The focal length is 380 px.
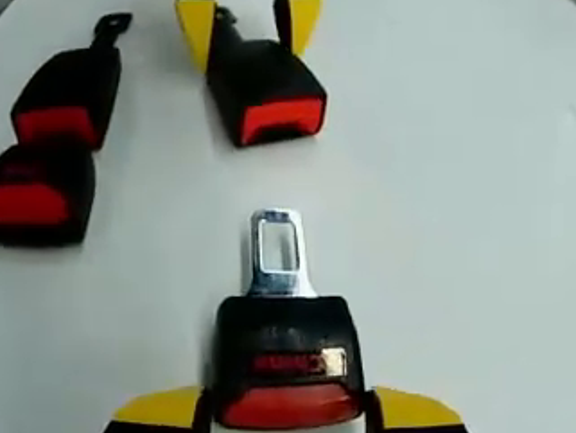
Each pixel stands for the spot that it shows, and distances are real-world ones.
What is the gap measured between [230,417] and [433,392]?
0.298 ft

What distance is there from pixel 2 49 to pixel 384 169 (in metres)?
0.311

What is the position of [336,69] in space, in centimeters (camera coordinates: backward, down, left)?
(-25.9, -10.6, -3.5)

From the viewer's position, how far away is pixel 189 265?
0.161 meters

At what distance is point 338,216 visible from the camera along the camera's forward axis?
189 mm

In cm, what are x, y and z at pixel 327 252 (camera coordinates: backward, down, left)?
(-17.6, 1.7, -1.8)

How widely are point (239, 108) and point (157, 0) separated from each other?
7.65 inches

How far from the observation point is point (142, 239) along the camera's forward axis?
16.4 centimetres

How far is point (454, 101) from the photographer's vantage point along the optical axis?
10.48 inches

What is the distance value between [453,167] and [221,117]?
0.145 meters

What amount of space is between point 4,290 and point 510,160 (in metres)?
0.316

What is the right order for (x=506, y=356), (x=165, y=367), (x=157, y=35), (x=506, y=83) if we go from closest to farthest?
(x=165, y=367) < (x=506, y=356) < (x=157, y=35) < (x=506, y=83)

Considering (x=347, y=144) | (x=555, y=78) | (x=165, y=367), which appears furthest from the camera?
(x=555, y=78)

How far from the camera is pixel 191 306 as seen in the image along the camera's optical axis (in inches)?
5.97

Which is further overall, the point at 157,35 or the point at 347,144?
the point at 157,35

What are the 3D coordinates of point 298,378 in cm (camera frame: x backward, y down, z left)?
(-11.2, 5.0, -0.4)

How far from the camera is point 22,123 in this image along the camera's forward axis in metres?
0.155

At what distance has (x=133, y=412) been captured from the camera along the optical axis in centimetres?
8.3

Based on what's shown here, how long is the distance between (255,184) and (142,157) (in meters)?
0.062

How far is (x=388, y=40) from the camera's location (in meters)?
0.301

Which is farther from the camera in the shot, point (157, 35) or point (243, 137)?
point (157, 35)

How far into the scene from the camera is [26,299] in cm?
13.7
